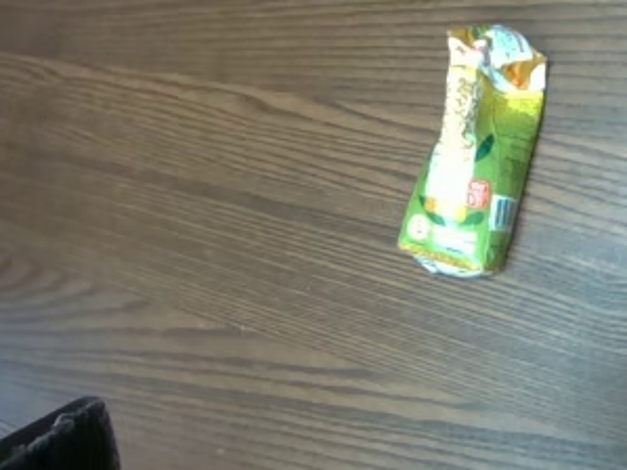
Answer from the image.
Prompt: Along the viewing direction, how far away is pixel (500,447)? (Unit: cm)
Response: 38.9 centimeters

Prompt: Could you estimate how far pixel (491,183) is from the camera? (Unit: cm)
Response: 35.6 centimeters

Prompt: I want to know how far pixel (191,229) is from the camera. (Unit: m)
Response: 0.507 meters

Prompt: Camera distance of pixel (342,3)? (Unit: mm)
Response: 455 millimeters

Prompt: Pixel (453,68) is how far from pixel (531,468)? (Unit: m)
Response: 0.230 meters

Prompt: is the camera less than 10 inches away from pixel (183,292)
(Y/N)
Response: N

